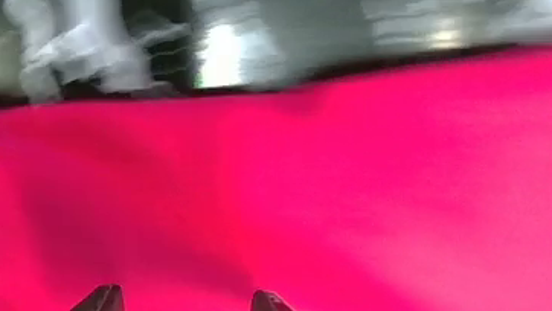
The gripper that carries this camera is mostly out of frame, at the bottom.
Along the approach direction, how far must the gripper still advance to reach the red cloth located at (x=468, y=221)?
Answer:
2.5 cm.
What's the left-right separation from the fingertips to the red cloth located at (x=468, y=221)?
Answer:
7.7 cm to the right.
